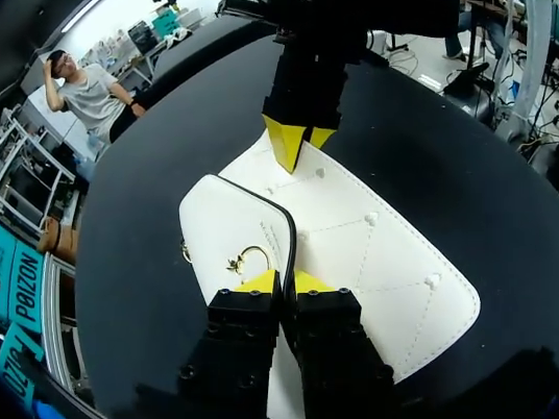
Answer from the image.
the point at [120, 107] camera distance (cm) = 106.9
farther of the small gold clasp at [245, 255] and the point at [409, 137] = point at [409, 137]
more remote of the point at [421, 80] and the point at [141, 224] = point at [421, 80]
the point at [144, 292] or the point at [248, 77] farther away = point at [248, 77]
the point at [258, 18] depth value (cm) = 8.5
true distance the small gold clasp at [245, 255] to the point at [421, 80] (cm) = 183.6
